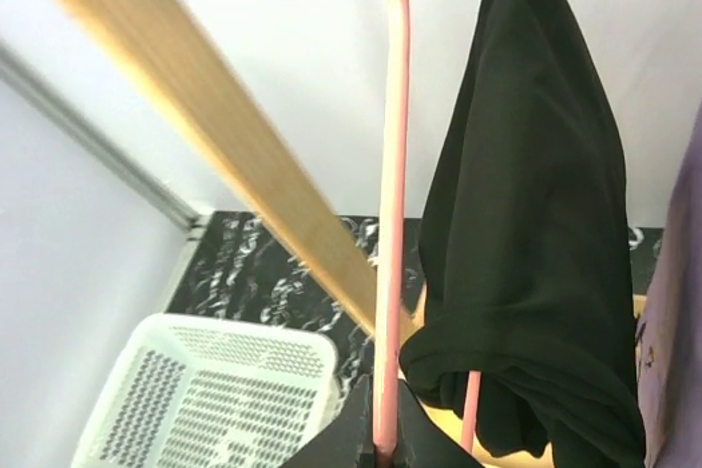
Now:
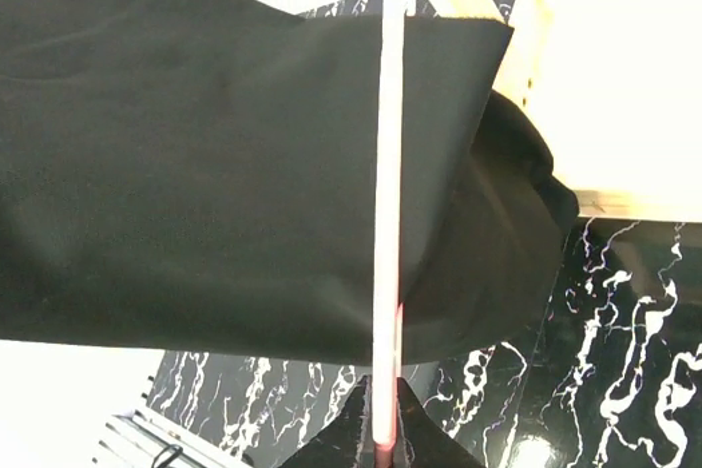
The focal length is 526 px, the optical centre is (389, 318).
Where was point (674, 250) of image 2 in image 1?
out of view
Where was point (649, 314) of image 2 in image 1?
out of view
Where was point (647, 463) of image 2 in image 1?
out of view
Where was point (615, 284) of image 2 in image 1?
out of view
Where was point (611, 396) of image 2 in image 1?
out of view
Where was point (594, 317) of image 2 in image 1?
out of view
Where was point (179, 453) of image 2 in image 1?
out of view
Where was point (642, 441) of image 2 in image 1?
out of view
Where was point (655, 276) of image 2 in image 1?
out of view
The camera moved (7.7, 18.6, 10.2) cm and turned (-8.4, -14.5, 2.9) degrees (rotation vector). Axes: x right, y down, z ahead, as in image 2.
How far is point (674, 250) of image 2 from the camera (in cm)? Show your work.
In image 1: out of view, so can't triangulate
Estimated depth ≈ 42.3 cm
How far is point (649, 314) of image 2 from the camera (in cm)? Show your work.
In image 1: out of view, so can't triangulate
Estimated depth ≈ 42.0 cm
